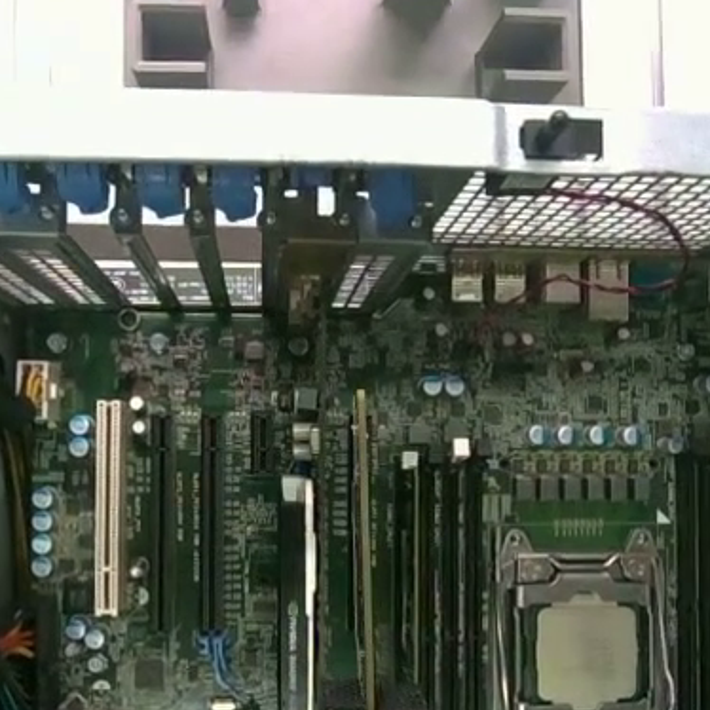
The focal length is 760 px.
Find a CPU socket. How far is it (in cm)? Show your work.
Position in the image: (585, 644)
Edge pixels: (492, 643), (667, 639)
Size in the image = sqrt((667 - 492)**2 + (643 - 639)**2) = 175 px
Real size ~ 7.7 cm
Depth = focal length * real size / size in the image = 760 * 7.7 / 175 = 33.4 cm
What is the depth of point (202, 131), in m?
0.17
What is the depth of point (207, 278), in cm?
26.0
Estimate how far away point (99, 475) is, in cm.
29.6
